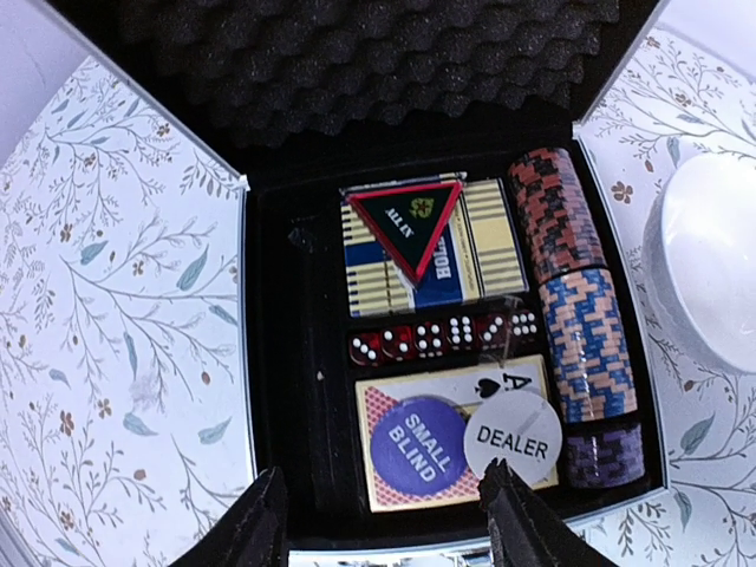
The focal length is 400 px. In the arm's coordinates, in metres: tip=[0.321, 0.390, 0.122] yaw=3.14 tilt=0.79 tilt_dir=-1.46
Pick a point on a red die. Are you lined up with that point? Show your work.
Red die: at (366, 353)
Spot straight below the gripper: (406, 457)
Offset right in the picture ≈ -0.018 m
Offset up in the picture ≈ 0.051 m
Picture right, in the arm's axes = (cos(yaw), sin(yaw)) = (cos(3.14), sin(3.14)) = (-1.000, 0.002)
Picture up, in the arm's axes = (-sin(yaw), cos(yaw)) = (-0.002, -1.000)
Move = offset right * picture right + offset up * picture up = -0.018 * (-1.000, 0.002) + 0.051 * (-0.002, -1.000) = (0.018, -0.051) m
Target = tip + move = (0.321, 0.390) + (0.018, -0.051) = (0.339, 0.339) m
Distance to move = sqrt(0.018^2 + (-0.051)^2) = 0.054 m
Lined up (within 0.02 m)? 0.054 >= 0.02, so no
